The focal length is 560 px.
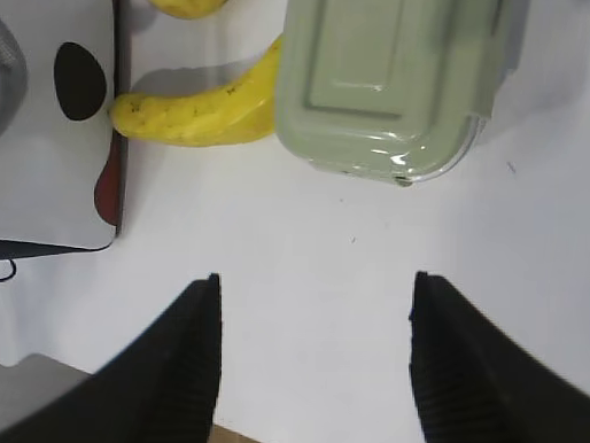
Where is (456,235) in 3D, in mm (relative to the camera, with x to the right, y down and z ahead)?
(82, 7, 284)

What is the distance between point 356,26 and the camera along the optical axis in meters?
0.243

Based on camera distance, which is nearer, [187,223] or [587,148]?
[587,148]

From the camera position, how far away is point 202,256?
1.293ft

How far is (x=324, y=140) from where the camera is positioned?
0.832ft

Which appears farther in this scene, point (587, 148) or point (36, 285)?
point (36, 285)

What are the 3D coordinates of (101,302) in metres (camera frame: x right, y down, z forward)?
(-0.154, 0.064, 0.464)

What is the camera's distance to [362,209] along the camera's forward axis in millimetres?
316

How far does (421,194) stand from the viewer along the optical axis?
0.965ft

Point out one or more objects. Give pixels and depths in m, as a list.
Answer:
- lunch box (390, 54): 0.233 m
- bag (30, 170): 0.364 m

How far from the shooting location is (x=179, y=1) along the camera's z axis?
1.111 feet

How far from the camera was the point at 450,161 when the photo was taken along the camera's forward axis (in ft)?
0.749

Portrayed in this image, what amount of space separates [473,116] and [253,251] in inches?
7.25

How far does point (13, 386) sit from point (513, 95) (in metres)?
0.514

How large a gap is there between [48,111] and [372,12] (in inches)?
9.17

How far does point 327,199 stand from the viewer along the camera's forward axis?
1.083 ft

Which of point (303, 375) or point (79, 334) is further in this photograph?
point (79, 334)

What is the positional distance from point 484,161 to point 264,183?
5.58 inches
